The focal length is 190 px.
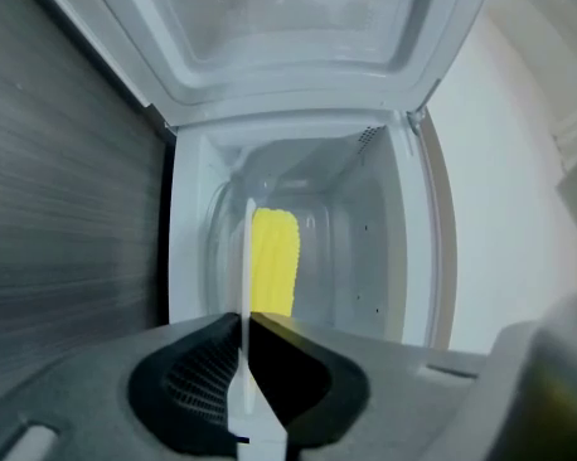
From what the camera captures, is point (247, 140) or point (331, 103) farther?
point (247, 140)

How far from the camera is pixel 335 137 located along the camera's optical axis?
7.23 inches

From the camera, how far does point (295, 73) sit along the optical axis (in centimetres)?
11.4

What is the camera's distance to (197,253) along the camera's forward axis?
0.145 meters

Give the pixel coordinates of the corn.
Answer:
[275,262]

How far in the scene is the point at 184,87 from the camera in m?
0.106

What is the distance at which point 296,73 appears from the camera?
11.5 cm

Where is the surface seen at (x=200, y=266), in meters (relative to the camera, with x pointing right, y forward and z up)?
(-0.073, 0.147, -0.031)

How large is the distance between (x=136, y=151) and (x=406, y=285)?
24.9 centimetres

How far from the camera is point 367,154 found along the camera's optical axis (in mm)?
205

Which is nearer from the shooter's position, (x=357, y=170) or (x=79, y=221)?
(x=79, y=221)

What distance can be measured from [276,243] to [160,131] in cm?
15.0

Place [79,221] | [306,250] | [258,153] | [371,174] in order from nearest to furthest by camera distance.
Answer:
[79,221]
[371,174]
[258,153]
[306,250]

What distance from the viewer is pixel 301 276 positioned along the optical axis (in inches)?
15.96

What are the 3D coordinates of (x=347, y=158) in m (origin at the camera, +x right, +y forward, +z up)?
(0.079, 0.242, 0.093)

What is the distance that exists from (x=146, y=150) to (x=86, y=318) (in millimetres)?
139

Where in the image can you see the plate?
(248, 243)

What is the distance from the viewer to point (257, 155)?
0.253 meters

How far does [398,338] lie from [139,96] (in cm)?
29.3
